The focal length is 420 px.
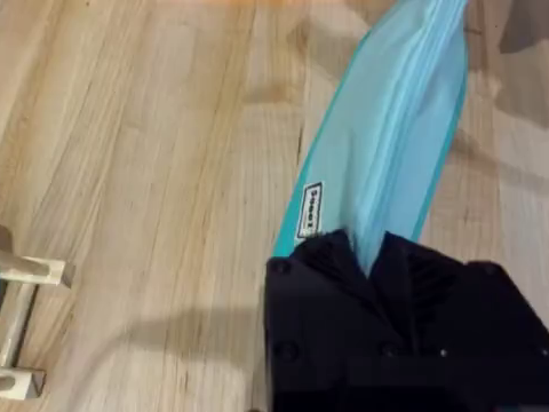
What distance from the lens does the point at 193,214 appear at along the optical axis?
287 millimetres

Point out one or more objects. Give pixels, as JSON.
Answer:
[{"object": "bag", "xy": [398, 126]}]

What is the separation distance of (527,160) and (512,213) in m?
0.042

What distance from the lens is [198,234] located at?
28.3cm

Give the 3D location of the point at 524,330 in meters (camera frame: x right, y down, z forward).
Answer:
(0.066, 0.033, 0.113)

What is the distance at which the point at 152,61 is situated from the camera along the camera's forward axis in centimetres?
33.3

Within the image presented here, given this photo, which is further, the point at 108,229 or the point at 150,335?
the point at 108,229

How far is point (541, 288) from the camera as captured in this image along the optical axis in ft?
0.863

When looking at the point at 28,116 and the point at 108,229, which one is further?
the point at 28,116

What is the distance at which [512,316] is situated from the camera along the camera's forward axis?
0.384ft

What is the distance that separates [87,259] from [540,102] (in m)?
0.339

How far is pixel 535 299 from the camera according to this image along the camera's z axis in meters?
0.261

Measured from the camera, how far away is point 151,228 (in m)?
0.285

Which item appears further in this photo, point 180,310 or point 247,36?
point 247,36

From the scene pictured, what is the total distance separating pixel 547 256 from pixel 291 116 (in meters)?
0.193

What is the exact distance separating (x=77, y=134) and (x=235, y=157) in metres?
0.124

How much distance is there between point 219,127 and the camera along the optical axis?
1.017 ft

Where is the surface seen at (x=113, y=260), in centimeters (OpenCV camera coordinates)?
(-10.9, 3.7, 27.8)
